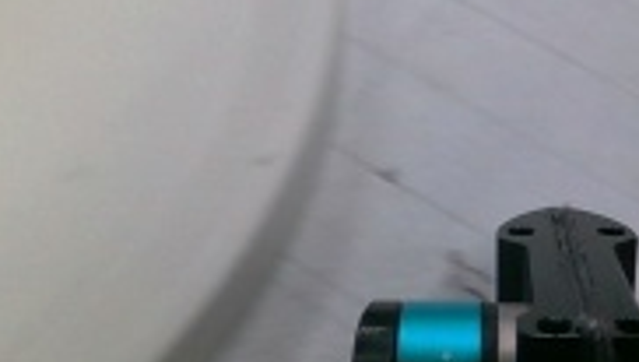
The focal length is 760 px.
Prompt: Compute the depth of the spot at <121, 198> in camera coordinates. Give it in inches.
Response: Somewhere near 4.3 inches.

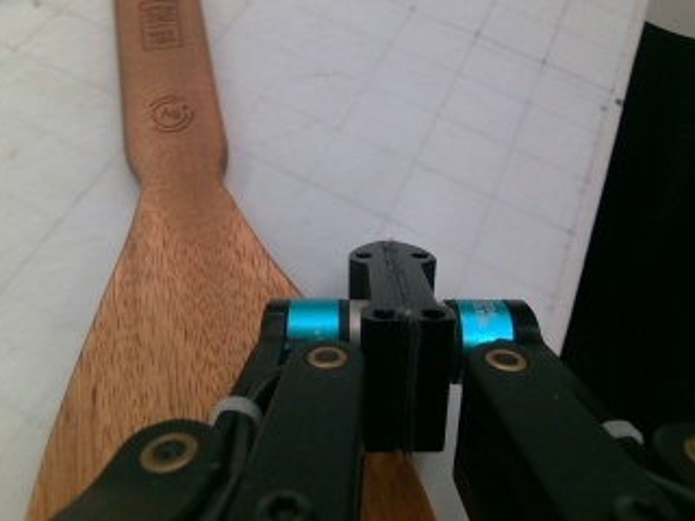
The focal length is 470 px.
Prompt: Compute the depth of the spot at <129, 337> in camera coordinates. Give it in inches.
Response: Somewhere near 4.1 inches.

